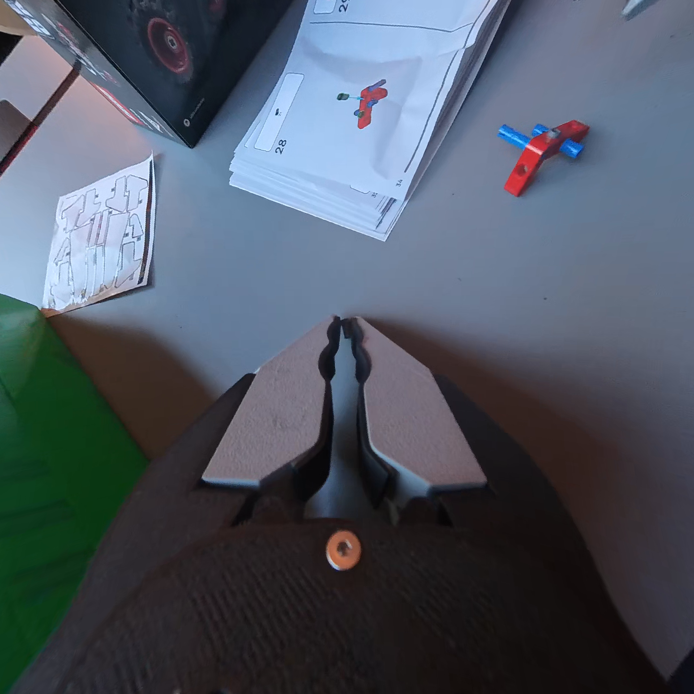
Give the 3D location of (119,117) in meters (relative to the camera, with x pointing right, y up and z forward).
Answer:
(-0.206, 0.207, 0.263)

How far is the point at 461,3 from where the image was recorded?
0.512 feet

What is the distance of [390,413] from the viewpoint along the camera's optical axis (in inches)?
3.19

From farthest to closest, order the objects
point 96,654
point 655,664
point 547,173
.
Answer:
point 547,173 > point 655,664 > point 96,654

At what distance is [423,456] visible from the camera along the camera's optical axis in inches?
2.74

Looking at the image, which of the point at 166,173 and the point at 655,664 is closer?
the point at 655,664

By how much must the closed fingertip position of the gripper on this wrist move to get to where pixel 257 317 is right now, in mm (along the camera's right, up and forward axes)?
(-54, 3, 23)

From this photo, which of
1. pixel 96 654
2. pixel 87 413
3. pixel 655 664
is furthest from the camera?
pixel 87 413

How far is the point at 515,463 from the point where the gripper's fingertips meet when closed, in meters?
0.102

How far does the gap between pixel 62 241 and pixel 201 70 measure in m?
0.178

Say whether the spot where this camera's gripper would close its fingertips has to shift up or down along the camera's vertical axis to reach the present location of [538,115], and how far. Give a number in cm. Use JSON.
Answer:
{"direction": "up", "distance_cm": 10.5}

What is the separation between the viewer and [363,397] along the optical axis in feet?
0.288

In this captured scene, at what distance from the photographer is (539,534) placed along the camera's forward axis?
56 millimetres

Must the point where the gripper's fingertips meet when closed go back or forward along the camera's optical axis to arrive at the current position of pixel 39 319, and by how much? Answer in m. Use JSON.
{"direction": "forward", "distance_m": 0.068}

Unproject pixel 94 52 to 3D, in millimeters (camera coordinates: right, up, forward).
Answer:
(-145, 169, 167)

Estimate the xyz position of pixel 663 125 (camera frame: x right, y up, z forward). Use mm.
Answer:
(144, 101, 132)

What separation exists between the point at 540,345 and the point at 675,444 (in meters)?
0.056

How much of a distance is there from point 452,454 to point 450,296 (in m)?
0.094

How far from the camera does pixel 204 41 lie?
0.643 feet

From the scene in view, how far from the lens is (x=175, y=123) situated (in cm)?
20.7

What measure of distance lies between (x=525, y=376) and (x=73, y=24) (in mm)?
288

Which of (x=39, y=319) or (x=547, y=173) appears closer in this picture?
(x=547, y=173)

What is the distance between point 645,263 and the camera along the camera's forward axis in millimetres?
123

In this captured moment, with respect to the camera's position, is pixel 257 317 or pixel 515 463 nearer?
pixel 515 463

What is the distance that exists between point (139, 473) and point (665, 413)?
0.792 feet

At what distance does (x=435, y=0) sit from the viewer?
161mm

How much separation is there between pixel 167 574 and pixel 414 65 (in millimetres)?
242
